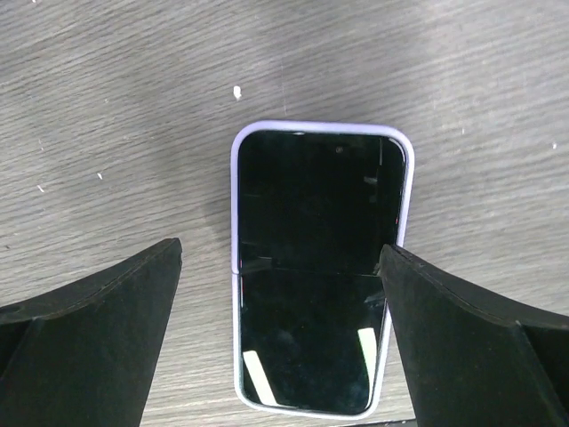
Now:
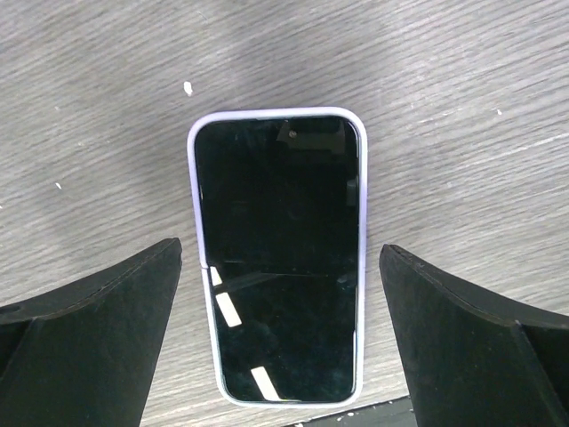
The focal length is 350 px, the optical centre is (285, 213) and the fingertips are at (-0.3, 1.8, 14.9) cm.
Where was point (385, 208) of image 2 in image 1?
[423, 231]
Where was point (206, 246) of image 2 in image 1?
[239, 250]
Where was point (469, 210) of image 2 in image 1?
[510, 241]
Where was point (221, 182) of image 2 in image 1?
[262, 188]
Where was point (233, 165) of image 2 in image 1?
[276, 174]
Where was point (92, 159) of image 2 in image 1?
[135, 153]
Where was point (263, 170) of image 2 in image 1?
[305, 181]
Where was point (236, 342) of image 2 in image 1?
[257, 347]
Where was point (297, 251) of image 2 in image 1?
[329, 264]
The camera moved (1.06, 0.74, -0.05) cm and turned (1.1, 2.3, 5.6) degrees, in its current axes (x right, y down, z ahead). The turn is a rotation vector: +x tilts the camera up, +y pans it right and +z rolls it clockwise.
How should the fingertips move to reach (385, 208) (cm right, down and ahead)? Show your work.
Same point in image 1: (423, 231)
Lens distortion: small
With the camera's turn undone = (423, 231) rotated by (-1.1, -2.3, -5.6) degrees = (409, 225)
Disparity in x = 409 - 385 = 24 px
Pixels from centre = 409 - 285 = 124 px
Depth = (focal length * move right - pixels from centre * move ahead) / disparity = (350 * 1.06 - 124 * (-0.05)) / 24 = (371 - (-6.2)) / 24 = 377.2 / 24 = 15.7 cm
Right of the camera = (x - centre x) * depth / focal length = (385 - 285) * 15.7 / 350 = 4.5 cm
Down from the camera = (y - centre y) * depth / focal length = (208 - 213) * 15.7 / 350 = -0.2 cm
From the fingertips = (right, down, depth) - fingertips = (4.5, -0.2, 15.7) - (-0.3, 1.8, 14.9) = (4.8, -2.0, 0.8) cm
Would closing now pinch that exact spot? no
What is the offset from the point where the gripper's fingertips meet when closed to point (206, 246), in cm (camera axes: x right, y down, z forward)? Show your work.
Same point in image 1: (239, 250)
Lens distortion: small
With the camera's turn undone = (239, 250) rotated by (-1.1, -2.3, -5.6) degrees = (229, 262)
Disparity in x = 229 - 206 = 23 px
Pixels from centre = 229 - 285 = -56 px
Depth = (focal length * move right - pixels from centre * move ahead) / disparity = (350 * 1.06 - (-56) * (-0.05)) / 23 = (371 - 2.8) / 23 = 368.2 / 23 = 16.0 cm
Right of the camera = (x - centre x) * depth / focal length = (206 - 285) * 16.0 / 350 = -3.6 cm
Down from the camera = (y - centre y) * depth / focal length = (246 - 213) * 16.0 / 350 = 1.5 cm
From the fingertips = (right, down, depth) - fingertips = (-3.6, 1.5, 16.0) - (-0.3, 1.8, 14.9) = (-3.3, -0.3, 1.1) cm
Would closing now pinch that exact spot? maybe
